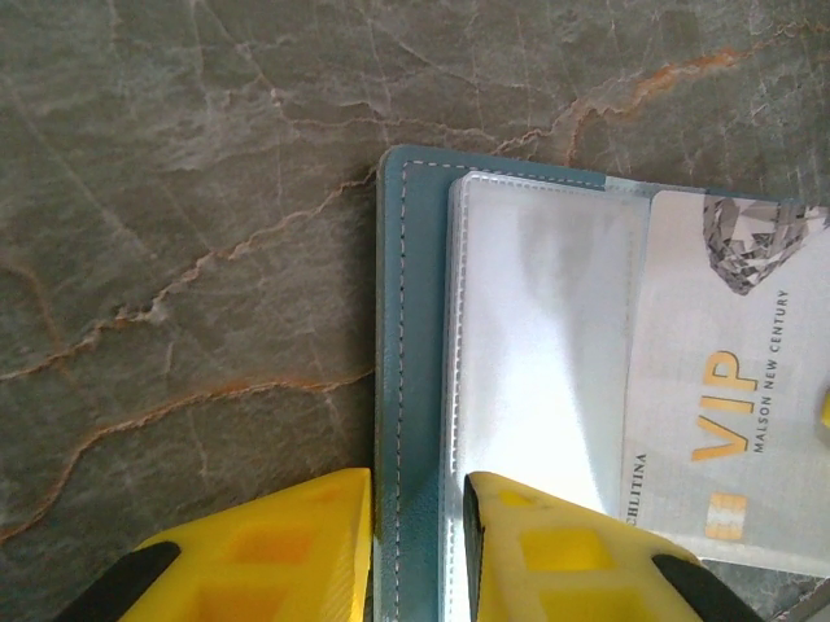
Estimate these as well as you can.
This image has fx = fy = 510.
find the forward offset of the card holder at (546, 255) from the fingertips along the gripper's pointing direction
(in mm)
28 mm

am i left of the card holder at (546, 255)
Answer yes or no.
yes

